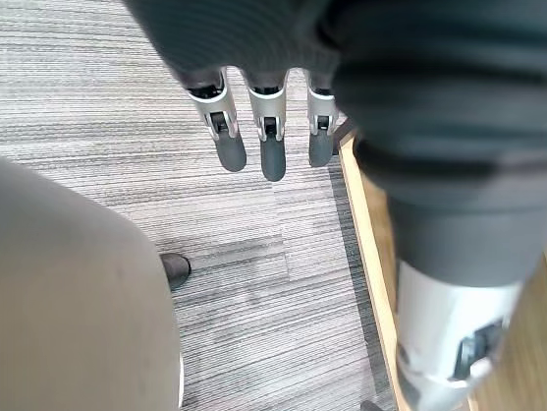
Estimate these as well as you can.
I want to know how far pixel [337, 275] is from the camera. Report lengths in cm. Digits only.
62.5
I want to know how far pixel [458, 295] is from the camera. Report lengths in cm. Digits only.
6.1
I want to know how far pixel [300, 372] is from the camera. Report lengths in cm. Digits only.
56.5
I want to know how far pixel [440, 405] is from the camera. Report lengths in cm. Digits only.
7.4
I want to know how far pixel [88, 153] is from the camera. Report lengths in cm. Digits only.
53.7
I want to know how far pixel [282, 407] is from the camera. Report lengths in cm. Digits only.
54.4
